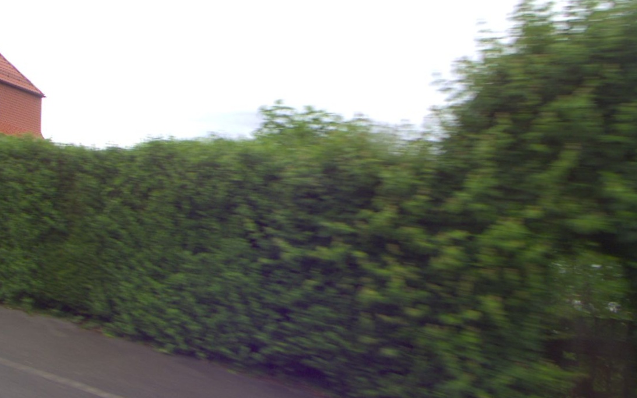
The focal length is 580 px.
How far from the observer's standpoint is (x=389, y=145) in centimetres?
581

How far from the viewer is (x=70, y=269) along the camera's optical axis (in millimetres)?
7096

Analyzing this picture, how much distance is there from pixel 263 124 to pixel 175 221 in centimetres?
191

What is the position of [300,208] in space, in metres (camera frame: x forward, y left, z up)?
(5.96, 0.20, -0.10)

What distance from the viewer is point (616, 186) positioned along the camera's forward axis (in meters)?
4.86

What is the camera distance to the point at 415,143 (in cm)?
564

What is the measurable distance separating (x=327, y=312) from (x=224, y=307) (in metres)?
1.26

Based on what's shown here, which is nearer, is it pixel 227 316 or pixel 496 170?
pixel 496 170

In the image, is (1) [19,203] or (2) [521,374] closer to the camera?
(2) [521,374]

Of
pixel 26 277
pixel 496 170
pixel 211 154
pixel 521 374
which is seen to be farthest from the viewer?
pixel 26 277

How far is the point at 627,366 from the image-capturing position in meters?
5.70

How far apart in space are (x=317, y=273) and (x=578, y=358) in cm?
262

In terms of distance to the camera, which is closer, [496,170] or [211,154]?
[496,170]

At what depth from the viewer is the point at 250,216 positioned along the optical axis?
615 cm

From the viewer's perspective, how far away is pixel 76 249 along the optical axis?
7045mm

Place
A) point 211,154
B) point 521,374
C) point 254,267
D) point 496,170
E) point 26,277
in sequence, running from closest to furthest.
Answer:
point 521,374 → point 496,170 → point 254,267 → point 211,154 → point 26,277

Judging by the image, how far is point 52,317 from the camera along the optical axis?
284 inches

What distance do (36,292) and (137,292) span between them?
1.75 m

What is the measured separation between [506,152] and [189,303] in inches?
141

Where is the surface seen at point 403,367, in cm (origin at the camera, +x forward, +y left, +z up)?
(551, -79, -154)

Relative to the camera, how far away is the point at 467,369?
5.20m

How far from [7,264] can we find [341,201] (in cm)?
486

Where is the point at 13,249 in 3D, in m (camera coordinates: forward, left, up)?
(7.55, 4.26, -0.66)
